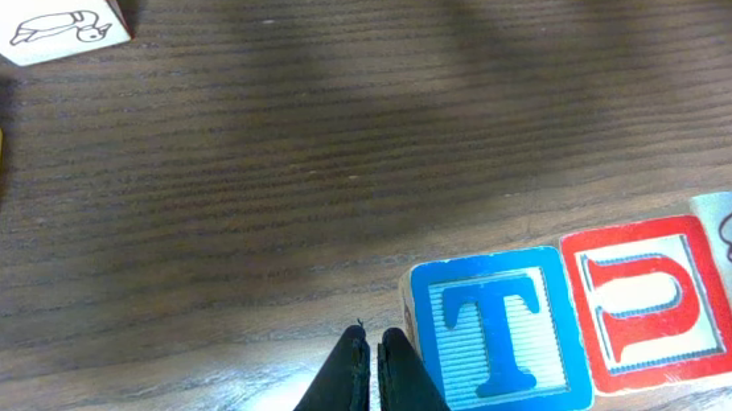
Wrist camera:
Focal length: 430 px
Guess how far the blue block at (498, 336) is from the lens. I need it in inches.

approx. 3.1 inches

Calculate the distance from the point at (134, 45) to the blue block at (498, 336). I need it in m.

approx. 0.129 metres

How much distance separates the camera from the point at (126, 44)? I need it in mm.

approx. 129 millimetres

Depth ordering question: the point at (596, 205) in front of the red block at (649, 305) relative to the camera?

no

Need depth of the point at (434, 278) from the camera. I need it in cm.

approx. 8.0 centimetres

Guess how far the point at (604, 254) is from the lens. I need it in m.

approx. 0.081 metres

